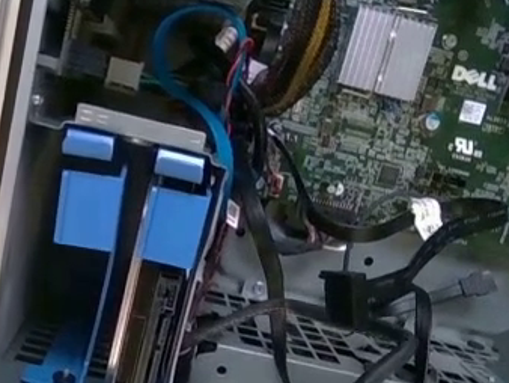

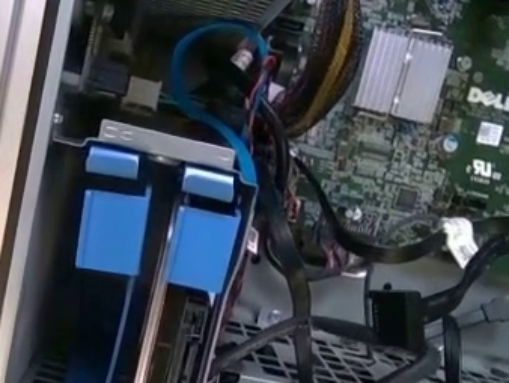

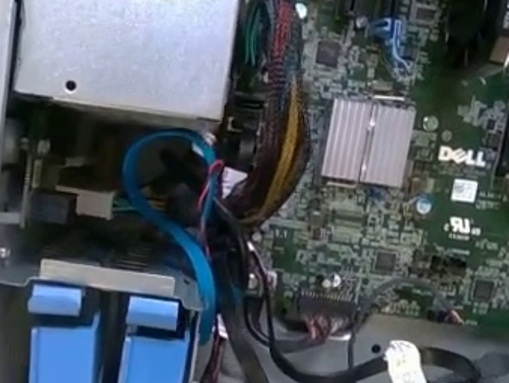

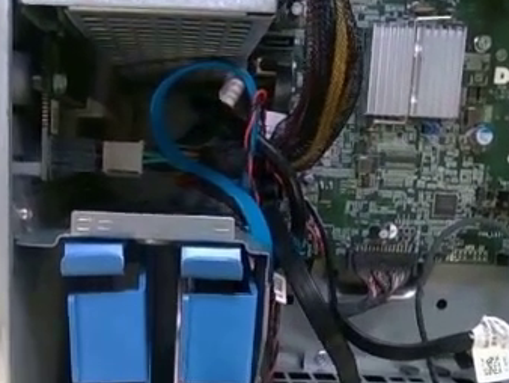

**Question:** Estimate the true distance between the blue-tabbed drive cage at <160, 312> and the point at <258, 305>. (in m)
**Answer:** 0.029 meters

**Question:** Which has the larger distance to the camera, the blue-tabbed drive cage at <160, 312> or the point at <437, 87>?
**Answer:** the point at <437, 87>

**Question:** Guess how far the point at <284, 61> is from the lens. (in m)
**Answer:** 0.283 meters

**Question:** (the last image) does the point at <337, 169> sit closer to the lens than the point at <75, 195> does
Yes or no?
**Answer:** no

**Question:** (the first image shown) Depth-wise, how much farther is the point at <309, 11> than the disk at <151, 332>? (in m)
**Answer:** 0.043 meters

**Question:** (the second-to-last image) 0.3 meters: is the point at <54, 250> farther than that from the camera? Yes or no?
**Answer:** no

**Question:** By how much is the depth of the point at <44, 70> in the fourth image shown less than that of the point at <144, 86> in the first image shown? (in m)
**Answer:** 0.095 meters

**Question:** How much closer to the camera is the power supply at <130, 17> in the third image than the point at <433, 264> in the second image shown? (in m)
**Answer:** 0.178 meters

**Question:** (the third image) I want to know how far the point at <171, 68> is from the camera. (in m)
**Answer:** 0.176 meters

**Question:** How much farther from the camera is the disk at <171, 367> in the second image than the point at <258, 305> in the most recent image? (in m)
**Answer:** 0.037 meters

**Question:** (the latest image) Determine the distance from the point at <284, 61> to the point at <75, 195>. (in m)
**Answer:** 0.132 meters

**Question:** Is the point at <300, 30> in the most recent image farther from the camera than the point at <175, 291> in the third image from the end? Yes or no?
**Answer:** yes

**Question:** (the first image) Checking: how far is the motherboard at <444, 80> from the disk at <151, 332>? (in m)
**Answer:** 0.227 meters

